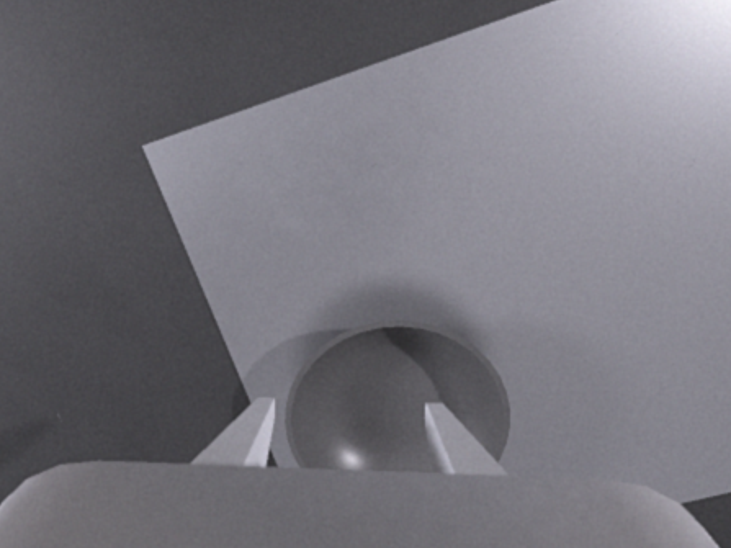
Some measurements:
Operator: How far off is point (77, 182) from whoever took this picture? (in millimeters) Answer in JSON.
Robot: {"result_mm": 272}
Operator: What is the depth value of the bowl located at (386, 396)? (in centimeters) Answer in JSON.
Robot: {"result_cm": 30}
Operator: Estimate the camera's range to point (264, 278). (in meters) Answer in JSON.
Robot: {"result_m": 0.29}
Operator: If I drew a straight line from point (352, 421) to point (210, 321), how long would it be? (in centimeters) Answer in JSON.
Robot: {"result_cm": 9}
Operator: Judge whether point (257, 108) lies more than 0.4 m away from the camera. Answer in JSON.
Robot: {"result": false}
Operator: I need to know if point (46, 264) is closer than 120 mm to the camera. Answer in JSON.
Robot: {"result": false}
